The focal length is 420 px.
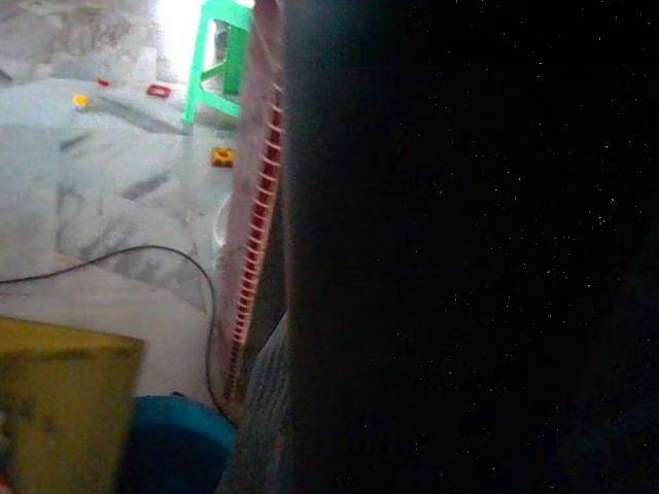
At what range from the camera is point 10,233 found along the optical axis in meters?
0.929

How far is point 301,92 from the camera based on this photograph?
4.2 cm

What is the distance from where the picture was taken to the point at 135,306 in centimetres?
88.3

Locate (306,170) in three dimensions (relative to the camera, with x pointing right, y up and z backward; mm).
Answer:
(-3, 8, -45)

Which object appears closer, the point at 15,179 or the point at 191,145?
the point at 15,179

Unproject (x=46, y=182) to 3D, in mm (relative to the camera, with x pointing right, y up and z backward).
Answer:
(-718, 155, -1050)

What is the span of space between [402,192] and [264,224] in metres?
0.412

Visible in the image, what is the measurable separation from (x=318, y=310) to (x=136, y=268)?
99.6 centimetres

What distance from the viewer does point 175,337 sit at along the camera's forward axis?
85.9cm

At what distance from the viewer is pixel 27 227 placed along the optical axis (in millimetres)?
947

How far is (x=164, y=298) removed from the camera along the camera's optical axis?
0.909 metres

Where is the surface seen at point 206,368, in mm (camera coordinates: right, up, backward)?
(-248, -249, -830)

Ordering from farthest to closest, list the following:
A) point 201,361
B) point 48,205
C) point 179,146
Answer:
1. point 179,146
2. point 48,205
3. point 201,361

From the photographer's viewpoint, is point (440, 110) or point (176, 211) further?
point (176, 211)

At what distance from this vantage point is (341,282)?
0.050 meters

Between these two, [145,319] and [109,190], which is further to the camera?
[109,190]

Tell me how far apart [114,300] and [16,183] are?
43.9 centimetres

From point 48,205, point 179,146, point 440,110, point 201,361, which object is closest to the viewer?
point 440,110

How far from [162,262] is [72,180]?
36.0 cm

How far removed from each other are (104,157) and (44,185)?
0.562 ft

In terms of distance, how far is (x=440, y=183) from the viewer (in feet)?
0.148

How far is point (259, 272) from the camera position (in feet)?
1.627

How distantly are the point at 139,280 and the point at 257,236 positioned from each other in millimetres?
582
